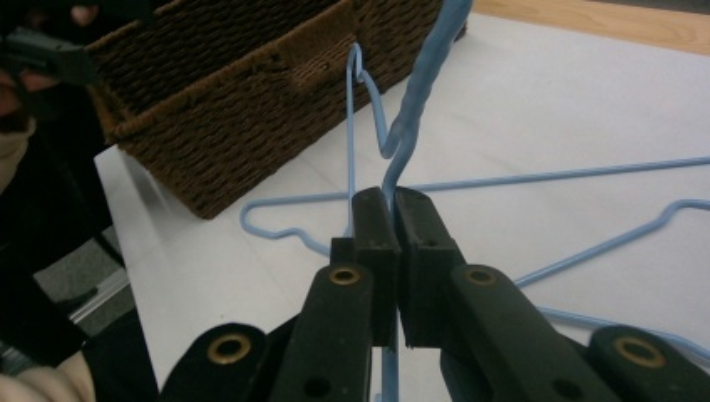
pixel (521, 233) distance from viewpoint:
25.1 centimetres
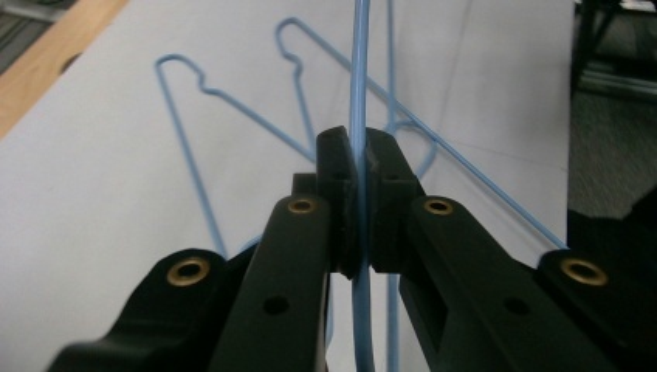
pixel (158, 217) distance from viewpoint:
27.5 centimetres
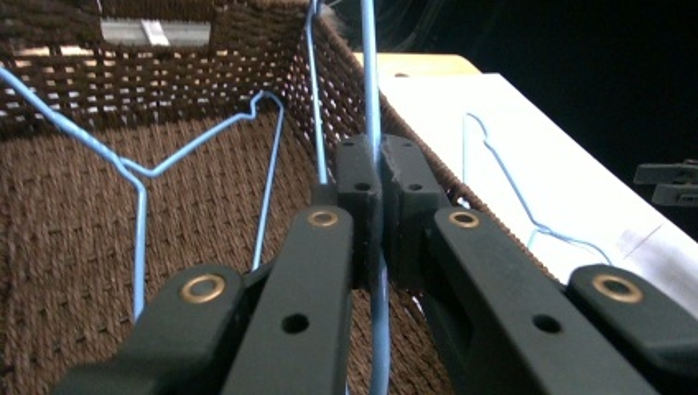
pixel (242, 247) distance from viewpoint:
27.7 centimetres
